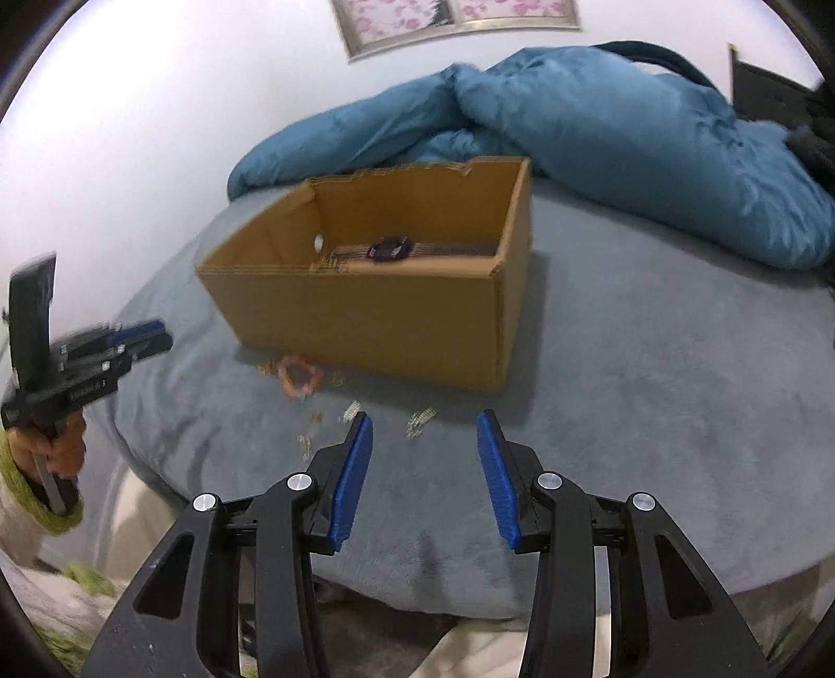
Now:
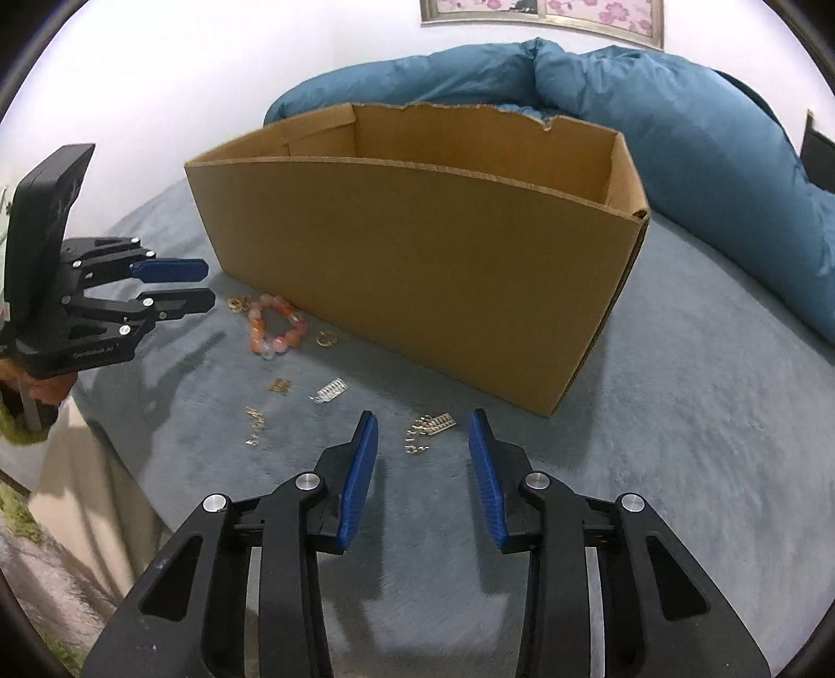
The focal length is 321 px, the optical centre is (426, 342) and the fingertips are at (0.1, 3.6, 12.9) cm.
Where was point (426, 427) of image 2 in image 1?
[417, 420]
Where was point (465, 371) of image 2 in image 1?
[436, 377]
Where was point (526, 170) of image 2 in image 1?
[454, 208]
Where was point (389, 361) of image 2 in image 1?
[386, 383]
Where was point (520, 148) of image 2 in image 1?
[447, 193]
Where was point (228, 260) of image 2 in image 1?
[247, 336]
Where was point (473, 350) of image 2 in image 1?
[435, 363]
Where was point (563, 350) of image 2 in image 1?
[485, 352]
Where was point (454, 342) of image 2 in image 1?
[422, 361]
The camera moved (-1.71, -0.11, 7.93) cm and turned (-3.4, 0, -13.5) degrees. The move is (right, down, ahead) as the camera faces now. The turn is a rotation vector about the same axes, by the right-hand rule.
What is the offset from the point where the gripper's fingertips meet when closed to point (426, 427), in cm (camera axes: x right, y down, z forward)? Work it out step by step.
In image 1: (417, 420)
Lens distortion: small
With the camera's turn undone = (417, 420) rotated by (3.4, 0, 13.5) degrees = (402, 396)
Shift in y = 396 - 427 = -31 px
Pixels from centre = 396 - 342 = 54 px
Depth = (focal length * move down - pixels from centre * move ahead) / shift = (321 * (-0.11) - 54 * 7.93) / (-31) = (-35.31 - 428.22) / (-31) = -463.53 / (-31) = 15.0 cm
Right of the camera = (x - centre x) * depth / focal length = (426 - 426) * 15.0 / 321 = 0.0 cm
Down from the camera = (y - centre y) * depth / focal length = (427 - 342) * 15.0 / 321 = 4.0 cm
Offset = (right, down, depth) - fingertips = (0.0, 4.0, 15.0) - (0.1, 3.6, 12.9) = (-0.1, 0.4, 2.1) cm
If I closed now, would that point be between the fingertips? no
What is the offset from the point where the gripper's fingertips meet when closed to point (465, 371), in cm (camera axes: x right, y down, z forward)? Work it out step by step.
In image 1: (436, 377)
Lens distortion: small
With the camera's turn undone = (436, 377) rotated by (3.4, 0, 13.5) degrees = (430, 359)
Shift in x = 430 - 465 = -35 px
Pixels from centre = 430 - 426 = 4 px
Depth = (focal length * move right - pixels from centre * move ahead) / shift = (321 * (-1.71) - 4 * 7.93) / (-35) = (-548.91 - 31.72) / (-35) = -580.63 / (-35) = 16.6 cm
Right of the camera = (x - centre x) * depth / focal length = (465 - 426) * 16.6 / 321 = 2.0 cm
Down from the camera = (y - centre y) * depth / focal length = (371 - 342) * 16.6 / 321 = 1.5 cm
Offset = (right, down, depth) - fingertips = (2.0, 1.5, 16.6) - (0.1, 3.6, 12.9) = (1.9, -2.1, 3.7) cm
If I closed now, would that point be between the fingertips? no
